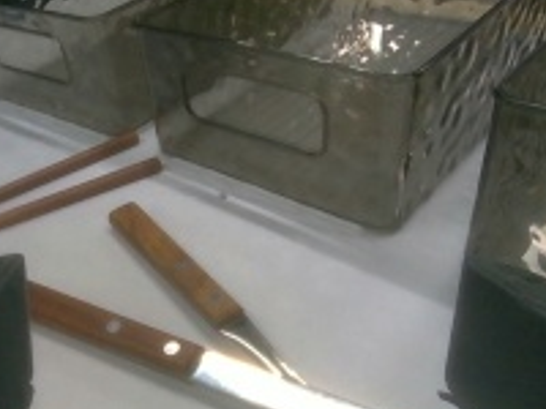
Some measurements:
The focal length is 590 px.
<question>What's the depth of the spot at pixel x=473, y=339 in this frame in inches? Digits only.</question>
<answer>3.6</answer>
<question>How far does the spot at pixel x=4, y=14 lie from the point of view of this shot in inches? Digits only.</question>
<answer>14.1</answer>
<question>Give the depth of the spot at pixel x=503, y=72 relative to the camera. [inches] Digits only.</question>
<answer>12.7</answer>
<question>Now determine: the spot at pixel x=435, y=6 or the spot at pixel x=206, y=328, which is farther from the camera?</question>
<answer>spot at pixel x=435, y=6</answer>
